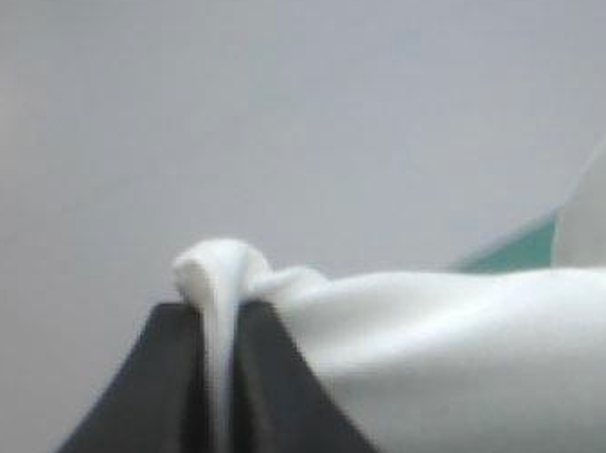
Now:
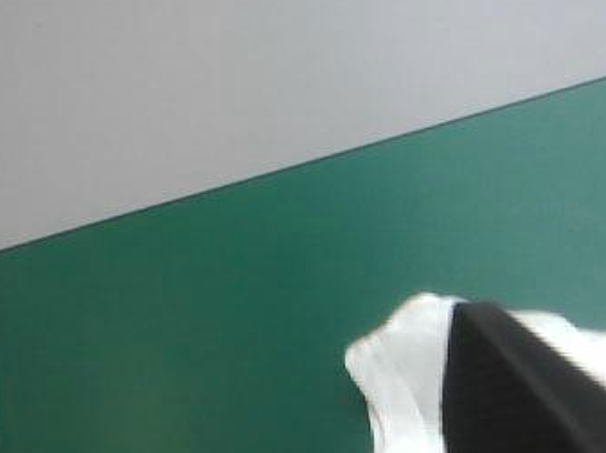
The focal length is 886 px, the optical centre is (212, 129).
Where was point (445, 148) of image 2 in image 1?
hidden
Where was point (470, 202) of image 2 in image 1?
hidden
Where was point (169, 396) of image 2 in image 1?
out of view
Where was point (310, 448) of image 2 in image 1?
out of view
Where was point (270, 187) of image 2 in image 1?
hidden
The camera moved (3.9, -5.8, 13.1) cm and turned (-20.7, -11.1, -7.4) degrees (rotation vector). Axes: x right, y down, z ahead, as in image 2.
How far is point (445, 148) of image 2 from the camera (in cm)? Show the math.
In image 1: hidden, so can't triangulate
Depth by eye ≈ 55.9 cm
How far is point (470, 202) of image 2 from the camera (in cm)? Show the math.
In image 1: hidden, so can't triangulate
Depth by eye ≈ 52.8 cm
